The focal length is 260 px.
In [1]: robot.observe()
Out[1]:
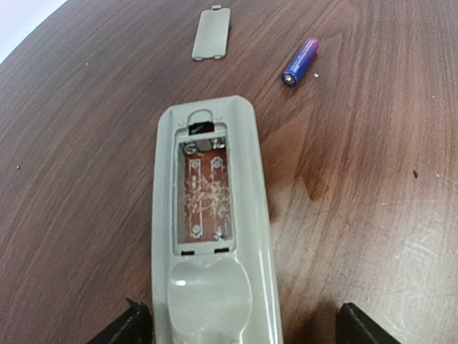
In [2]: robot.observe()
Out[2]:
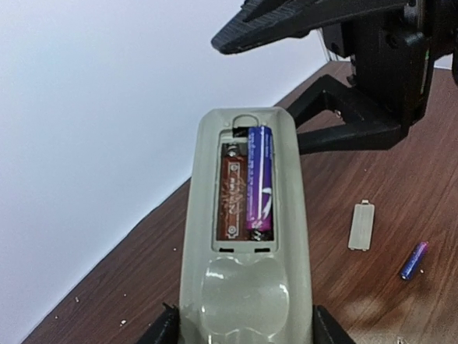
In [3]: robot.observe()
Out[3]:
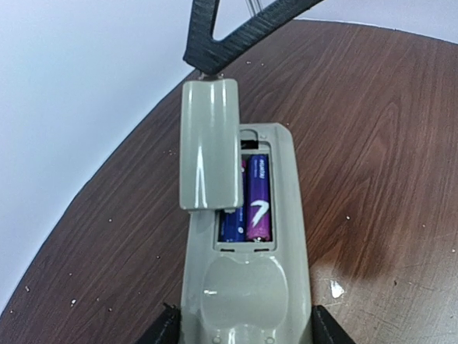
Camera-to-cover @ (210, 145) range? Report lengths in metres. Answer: 0.098 m.
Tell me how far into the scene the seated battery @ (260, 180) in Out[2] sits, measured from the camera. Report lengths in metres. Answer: 0.104 m.
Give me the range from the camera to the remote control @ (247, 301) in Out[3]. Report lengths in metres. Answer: 0.080 m.
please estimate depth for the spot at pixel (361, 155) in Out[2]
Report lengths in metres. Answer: 0.344 m.
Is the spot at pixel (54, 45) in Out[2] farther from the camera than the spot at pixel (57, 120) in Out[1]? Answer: Yes.
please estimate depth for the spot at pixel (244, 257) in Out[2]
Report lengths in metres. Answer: 0.089 m.
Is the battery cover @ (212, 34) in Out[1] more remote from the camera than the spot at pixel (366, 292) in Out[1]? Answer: Yes.
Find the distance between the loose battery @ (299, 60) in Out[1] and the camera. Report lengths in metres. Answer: 0.145 m.
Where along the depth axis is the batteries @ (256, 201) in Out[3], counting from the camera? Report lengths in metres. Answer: 0.105 m.
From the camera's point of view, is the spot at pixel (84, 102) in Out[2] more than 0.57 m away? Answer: No.
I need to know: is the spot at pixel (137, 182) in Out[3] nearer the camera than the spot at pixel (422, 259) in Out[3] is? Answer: No.
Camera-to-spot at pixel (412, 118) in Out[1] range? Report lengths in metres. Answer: 0.127 m.
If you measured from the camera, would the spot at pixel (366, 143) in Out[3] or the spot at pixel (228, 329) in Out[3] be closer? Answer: The spot at pixel (228, 329) in Out[3].
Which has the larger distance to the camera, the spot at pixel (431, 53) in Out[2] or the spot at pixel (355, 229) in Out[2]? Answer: The spot at pixel (355, 229) in Out[2].
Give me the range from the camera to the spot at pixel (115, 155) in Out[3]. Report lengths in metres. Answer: 0.468 m.
